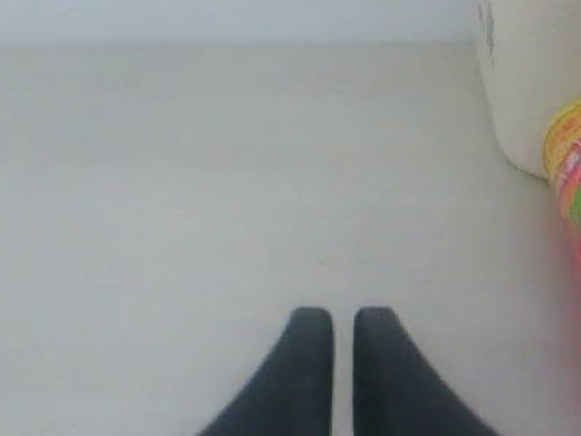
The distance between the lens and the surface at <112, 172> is 20.7 in.
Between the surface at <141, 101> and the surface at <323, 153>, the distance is 6.8 in.
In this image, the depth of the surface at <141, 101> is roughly 23.9 in.
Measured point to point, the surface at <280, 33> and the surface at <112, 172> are 9.0 in apart.
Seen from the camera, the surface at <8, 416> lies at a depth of 14.4 in.
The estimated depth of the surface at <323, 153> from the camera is 20.5 in.
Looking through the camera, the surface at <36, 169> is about 21.1 in away.
